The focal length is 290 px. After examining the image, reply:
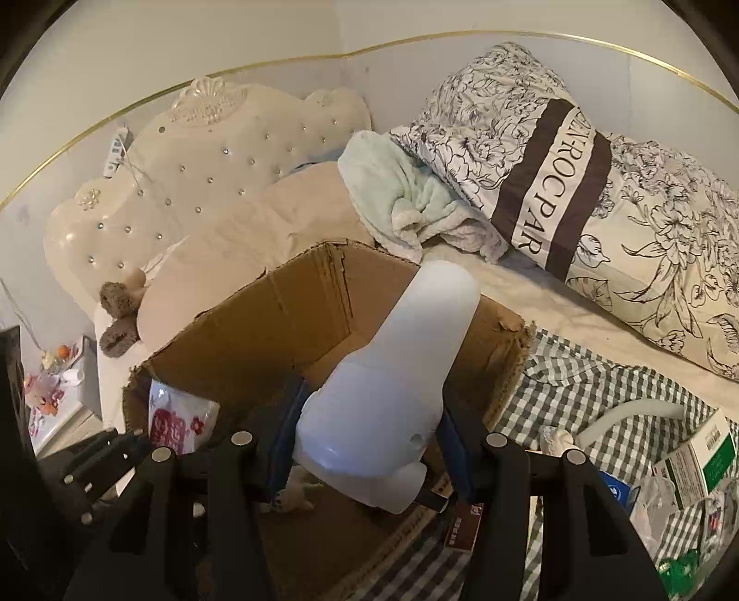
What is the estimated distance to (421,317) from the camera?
0.109 metres

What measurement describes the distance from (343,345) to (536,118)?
455mm

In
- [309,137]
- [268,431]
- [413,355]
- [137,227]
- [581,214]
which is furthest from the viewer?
[309,137]

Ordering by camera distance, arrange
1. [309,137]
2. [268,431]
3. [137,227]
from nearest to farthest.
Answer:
1. [268,431]
2. [137,227]
3. [309,137]

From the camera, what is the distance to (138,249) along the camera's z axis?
723 mm

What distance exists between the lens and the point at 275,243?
0.431 m

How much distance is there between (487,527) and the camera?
43 millimetres

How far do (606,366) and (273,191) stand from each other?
0.661 meters

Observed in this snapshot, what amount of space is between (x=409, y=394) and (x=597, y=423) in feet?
0.970

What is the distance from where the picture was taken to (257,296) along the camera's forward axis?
0.256m

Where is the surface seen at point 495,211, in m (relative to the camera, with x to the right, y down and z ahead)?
(0.180, -0.142, 0.363)

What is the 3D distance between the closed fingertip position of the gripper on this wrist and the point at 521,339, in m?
0.120

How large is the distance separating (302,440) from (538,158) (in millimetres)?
421

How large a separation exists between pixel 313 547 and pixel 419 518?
0.103 m

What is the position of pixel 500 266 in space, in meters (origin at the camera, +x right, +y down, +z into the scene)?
(0.239, -0.080, 0.479)

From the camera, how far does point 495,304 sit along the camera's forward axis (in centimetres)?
19.9

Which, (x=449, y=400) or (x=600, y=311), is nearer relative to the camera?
(x=449, y=400)

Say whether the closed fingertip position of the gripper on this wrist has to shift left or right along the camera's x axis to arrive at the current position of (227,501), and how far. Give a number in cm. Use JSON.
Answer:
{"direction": "left", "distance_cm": 3.3}

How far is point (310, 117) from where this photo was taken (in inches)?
40.87

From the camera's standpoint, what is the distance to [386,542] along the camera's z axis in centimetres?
19.7

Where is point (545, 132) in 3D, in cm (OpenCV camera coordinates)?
(25.6, -26.0, 29.7)

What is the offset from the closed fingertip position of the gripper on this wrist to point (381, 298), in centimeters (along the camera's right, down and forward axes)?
(1.1, -4.9, 17.0)

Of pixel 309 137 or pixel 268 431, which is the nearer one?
pixel 268 431

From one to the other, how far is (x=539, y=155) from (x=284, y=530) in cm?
54.1

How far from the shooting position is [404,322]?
10.8 centimetres

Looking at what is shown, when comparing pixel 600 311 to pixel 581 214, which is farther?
pixel 600 311

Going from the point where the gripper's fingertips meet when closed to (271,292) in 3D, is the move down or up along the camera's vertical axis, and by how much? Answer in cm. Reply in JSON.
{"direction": "up", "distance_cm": 5.4}
